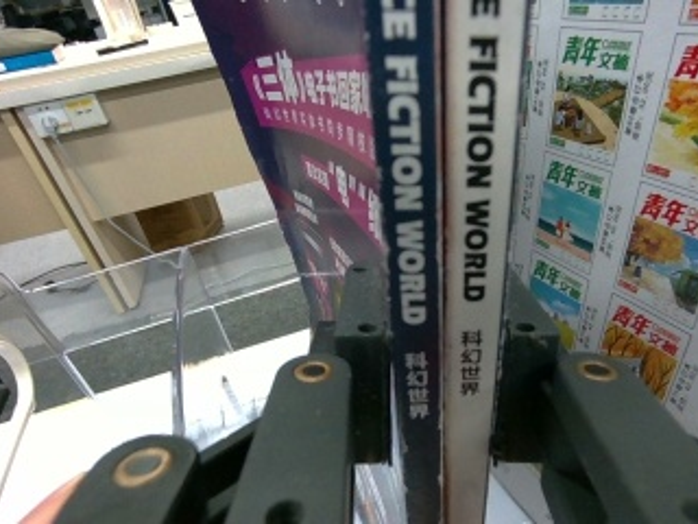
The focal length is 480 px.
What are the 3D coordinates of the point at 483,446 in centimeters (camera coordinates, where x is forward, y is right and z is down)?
(7.6, 2.2, 3.0)

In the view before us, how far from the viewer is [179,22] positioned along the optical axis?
146.2 centimetres

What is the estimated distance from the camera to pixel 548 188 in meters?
0.151

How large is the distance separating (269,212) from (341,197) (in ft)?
6.429

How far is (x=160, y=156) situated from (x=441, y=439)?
4.890 ft

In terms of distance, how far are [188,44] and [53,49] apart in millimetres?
378

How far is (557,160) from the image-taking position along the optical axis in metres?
0.144

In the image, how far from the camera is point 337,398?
0.215ft

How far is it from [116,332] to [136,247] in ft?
5.321

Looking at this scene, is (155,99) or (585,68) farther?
(155,99)

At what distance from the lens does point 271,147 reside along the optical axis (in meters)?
0.202

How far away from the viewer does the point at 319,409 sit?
0.208 ft

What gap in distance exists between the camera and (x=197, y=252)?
24.8 cm

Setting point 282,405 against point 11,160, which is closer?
point 282,405

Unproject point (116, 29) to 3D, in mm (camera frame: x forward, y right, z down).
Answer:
(1538, -723, -728)

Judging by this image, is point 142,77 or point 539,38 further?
point 142,77

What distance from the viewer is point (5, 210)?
1.411 m
